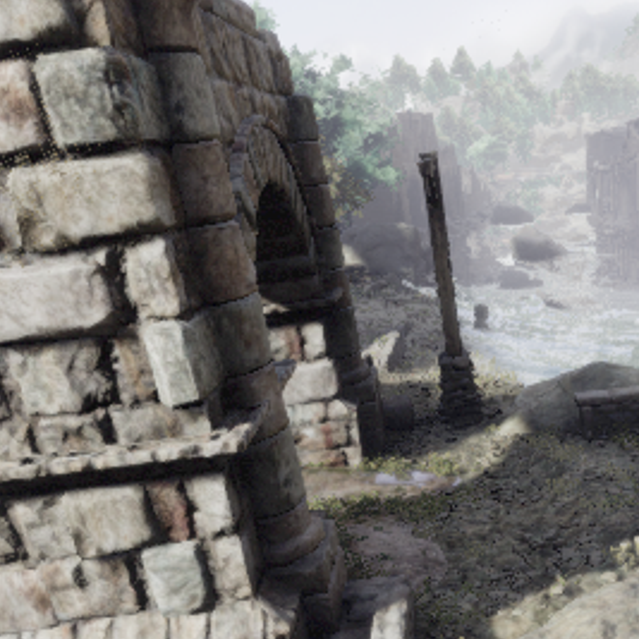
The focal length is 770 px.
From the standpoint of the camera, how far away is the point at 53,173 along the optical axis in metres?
5.93

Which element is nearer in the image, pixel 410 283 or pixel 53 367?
pixel 53 367

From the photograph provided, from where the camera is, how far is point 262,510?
703 centimetres

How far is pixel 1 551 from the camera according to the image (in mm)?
6813

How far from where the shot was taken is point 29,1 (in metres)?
5.71

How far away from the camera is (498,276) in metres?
53.8

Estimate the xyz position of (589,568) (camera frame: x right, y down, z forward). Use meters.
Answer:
(3.08, 2.84, 8.08)

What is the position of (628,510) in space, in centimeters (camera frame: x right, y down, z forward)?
(391, 242, 899)

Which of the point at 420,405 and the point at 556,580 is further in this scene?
the point at 420,405

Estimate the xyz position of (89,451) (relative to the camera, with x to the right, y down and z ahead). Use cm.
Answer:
(-178, 109, 641)

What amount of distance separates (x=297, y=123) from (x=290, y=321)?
9.42ft

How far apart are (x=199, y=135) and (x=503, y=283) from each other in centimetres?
4476

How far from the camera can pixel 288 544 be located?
707cm

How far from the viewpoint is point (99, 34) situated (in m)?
5.77

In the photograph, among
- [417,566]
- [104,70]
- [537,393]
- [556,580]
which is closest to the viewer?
[104,70]

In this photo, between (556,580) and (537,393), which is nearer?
(556,580)

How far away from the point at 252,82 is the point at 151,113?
3825mm

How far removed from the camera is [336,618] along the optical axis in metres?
7.09

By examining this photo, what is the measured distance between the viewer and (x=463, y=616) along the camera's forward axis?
7773 mm

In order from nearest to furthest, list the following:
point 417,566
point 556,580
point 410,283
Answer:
point 556,580
point 417,566
point 410,283

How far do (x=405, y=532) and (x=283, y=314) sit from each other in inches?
151

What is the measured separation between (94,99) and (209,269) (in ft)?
4.90

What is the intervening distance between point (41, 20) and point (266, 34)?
18.7 feet
